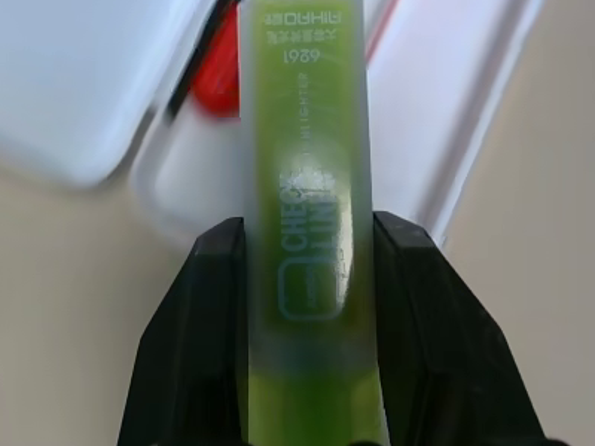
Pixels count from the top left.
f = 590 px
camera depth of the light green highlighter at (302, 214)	11 cm.
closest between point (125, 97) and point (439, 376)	Point (439, 376).
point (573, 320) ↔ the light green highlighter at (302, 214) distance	9 cm.
